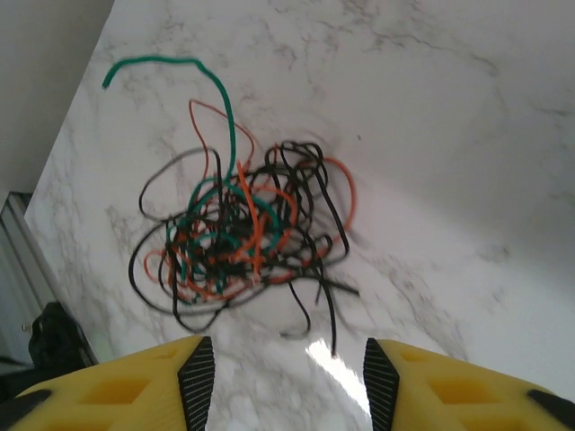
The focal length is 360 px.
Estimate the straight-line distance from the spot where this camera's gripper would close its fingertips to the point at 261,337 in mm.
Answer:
151

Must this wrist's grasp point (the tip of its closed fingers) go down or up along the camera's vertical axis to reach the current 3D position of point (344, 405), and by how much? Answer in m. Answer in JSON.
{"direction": "down", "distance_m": 0.071}

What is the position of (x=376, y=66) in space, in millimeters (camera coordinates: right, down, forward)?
(54, -92, 215)

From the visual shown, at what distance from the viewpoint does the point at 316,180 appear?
8.93 inches

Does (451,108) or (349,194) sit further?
(349,194)

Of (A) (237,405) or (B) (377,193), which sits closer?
(B) (377,193)

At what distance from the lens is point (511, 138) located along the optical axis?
0.171 meters

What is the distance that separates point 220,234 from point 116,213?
0.199 meters

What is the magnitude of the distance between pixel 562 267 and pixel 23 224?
56.2 centimetres

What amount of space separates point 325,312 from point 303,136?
0.379 feet

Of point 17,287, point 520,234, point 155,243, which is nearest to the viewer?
point 520,234

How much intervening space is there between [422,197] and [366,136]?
0.051 m

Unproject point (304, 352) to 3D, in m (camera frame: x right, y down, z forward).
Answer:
(0.010, 0.083, 0.218)

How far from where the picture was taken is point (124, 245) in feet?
1.096

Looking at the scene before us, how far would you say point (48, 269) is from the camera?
1.348 ft

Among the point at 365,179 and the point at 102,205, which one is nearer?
the point at 365,179

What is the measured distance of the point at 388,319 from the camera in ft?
0.633

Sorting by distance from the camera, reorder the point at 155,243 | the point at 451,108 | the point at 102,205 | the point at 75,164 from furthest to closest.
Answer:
the point at 75,164 → the point at 102,205 → the point at 155,243 → the point at 451,108

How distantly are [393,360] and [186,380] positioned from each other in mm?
43

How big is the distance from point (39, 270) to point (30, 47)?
26.8 cm

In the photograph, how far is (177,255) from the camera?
221 mm

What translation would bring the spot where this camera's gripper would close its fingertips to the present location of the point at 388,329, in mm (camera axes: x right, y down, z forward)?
(54, 25, 99)

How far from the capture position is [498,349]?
0.164m

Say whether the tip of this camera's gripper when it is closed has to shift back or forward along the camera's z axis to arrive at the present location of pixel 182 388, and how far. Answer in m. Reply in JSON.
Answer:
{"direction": "back", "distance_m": 0.022}

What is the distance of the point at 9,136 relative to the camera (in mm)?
454

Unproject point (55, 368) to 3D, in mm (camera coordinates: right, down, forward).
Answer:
(-210, 136, 318)

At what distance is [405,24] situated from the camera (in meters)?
0.208
